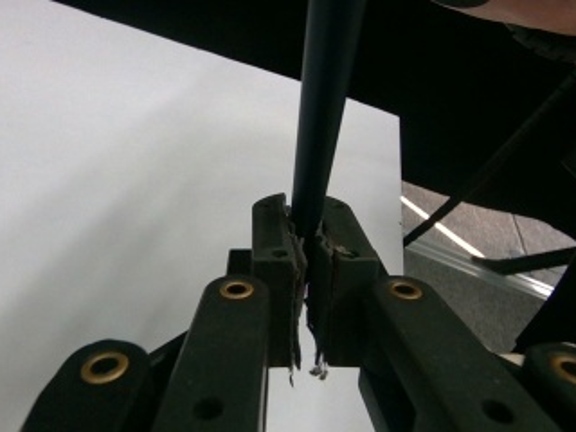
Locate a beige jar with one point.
I don't see any beige jar in this image.
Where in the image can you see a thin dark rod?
(321, 116)
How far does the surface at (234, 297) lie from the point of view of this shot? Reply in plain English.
That's 71 mm.
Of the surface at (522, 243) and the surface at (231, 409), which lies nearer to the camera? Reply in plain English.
The surface at (231, 409) is closer to the camera.
